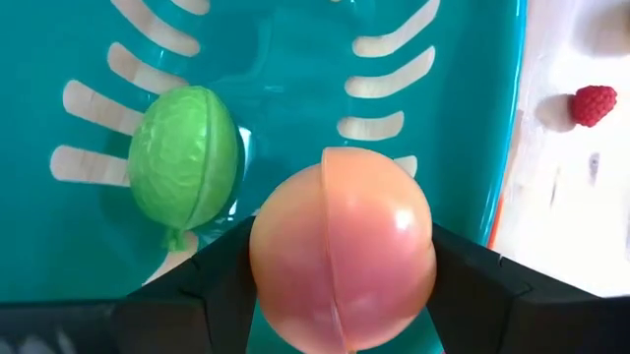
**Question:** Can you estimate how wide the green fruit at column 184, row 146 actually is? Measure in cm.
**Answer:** About 5.5 cm, judging by the image.

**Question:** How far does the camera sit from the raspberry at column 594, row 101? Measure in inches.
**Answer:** Roughly 8.3 in from the viewpoint.

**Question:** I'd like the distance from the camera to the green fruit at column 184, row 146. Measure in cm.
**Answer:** 13.6 cm, roughly.

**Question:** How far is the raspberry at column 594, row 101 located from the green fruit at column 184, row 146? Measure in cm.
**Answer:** The distance is about 25.4 cm.

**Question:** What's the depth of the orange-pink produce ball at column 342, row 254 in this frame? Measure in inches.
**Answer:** The orange-pink produce ball at column 342, row 254 sits about 2.9 in away.

